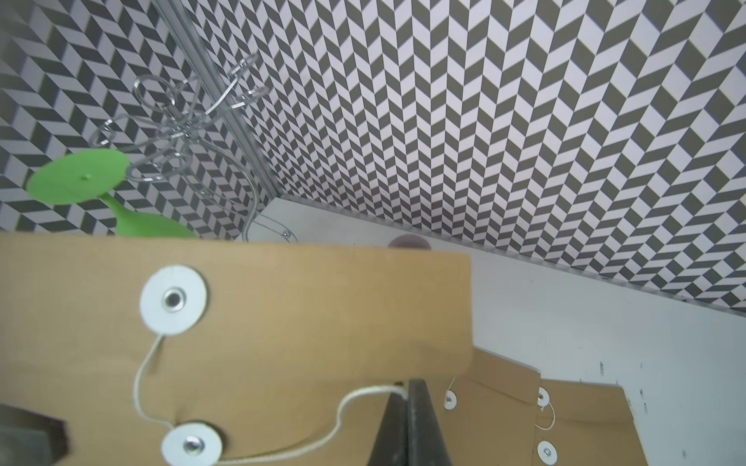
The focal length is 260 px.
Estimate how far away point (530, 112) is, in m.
0.355
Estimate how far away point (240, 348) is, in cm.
9.1
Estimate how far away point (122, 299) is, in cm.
8.5
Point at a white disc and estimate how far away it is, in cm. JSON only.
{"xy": [175, 292], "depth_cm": 8.6}
